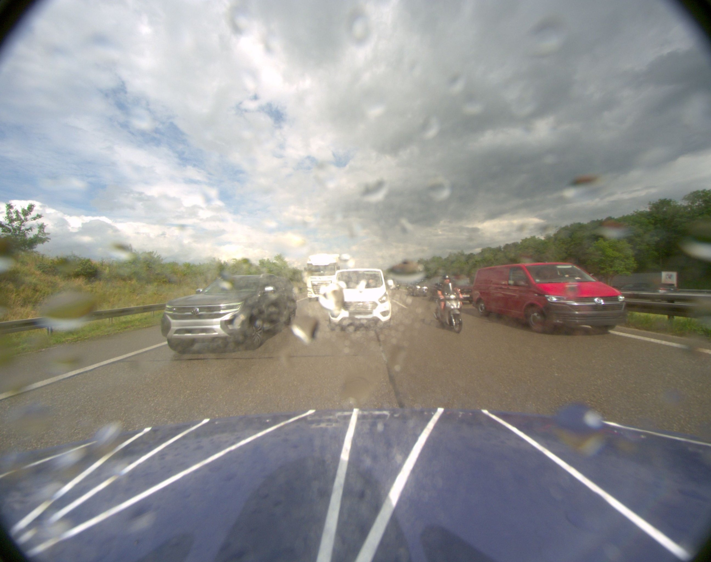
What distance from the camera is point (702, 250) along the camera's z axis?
57235mm

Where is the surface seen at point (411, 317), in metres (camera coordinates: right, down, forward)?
(2.37, 1.47, 10.94)

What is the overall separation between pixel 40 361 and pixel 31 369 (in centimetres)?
78

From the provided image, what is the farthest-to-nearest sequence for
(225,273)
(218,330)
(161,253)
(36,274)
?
(161,253), (225,273), (36,274), (218,330)

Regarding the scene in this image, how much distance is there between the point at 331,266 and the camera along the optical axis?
2054 centimetres

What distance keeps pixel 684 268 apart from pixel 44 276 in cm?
11478

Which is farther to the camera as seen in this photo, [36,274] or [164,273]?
[164,273]

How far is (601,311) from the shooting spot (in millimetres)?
5724

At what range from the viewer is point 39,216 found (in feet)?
52.9

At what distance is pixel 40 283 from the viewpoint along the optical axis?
13.0 m

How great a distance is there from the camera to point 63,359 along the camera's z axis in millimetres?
5995

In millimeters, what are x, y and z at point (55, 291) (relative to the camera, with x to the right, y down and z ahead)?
(-15866, 381, 13141)

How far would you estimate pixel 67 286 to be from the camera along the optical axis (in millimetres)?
14008

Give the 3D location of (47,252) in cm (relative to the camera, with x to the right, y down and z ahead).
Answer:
(-1935, -197, 1559)

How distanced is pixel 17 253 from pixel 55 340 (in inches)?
500

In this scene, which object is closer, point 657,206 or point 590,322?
point 590,322

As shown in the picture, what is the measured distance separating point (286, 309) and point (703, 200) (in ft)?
307

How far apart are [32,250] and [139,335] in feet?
49.2

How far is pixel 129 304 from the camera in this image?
53.5 feet

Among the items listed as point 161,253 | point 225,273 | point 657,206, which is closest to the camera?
point 225,273

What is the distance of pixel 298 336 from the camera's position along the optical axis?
7.74 m

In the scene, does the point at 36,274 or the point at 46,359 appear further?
the point at 36,274

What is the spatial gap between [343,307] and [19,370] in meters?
7.07
